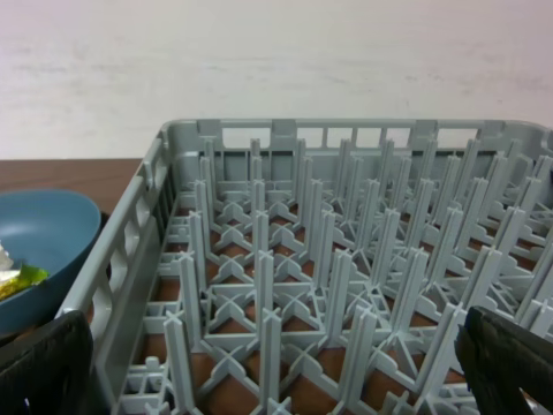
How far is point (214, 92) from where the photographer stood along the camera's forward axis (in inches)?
22.03

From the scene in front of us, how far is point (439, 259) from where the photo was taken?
1.081 feet

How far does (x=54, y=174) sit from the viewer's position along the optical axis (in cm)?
54.6

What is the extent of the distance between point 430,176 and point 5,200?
519 mm

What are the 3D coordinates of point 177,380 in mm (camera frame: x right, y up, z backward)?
(-59, -104, -223)

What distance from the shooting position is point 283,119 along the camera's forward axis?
0.476m

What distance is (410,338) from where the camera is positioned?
0.288 m

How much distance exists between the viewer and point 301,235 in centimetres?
41.6

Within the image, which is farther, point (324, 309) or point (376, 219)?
point (376, 219)

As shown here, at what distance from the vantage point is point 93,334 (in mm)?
215

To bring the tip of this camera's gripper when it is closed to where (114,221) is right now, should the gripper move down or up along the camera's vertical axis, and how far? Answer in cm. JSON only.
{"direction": "up", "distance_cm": 2.4}

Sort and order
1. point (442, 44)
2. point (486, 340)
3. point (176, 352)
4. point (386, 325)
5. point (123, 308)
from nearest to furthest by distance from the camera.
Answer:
point (486, 340) < point (176, 352) < point (123, 308) < point (386, 325) < point (442, 44)

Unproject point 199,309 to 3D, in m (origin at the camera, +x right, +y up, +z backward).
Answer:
(-0.055, -0.074, -0.270)

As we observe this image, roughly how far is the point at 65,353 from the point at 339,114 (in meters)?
0.564

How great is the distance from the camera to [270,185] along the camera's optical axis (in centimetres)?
50.5

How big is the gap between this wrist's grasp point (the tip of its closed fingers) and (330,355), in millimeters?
210

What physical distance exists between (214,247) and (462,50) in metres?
0.476

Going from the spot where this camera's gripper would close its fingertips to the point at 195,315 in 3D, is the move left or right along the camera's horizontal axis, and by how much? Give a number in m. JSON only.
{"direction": "left", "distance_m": 0.057}

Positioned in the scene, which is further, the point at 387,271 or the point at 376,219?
the point at 376,219

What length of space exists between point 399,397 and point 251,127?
33.7cm

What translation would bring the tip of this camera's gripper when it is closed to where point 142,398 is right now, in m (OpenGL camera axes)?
(-0.085, -0.089, -0.145)

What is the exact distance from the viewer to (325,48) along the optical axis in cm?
54.4

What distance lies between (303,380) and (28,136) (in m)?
0.555

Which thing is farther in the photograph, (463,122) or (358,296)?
(463,122)

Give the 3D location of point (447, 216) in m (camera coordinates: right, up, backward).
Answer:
(0.143, -0.007, -0.314)

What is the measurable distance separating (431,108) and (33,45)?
0.598m

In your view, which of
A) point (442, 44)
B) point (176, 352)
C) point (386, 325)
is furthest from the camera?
point (442, 44)
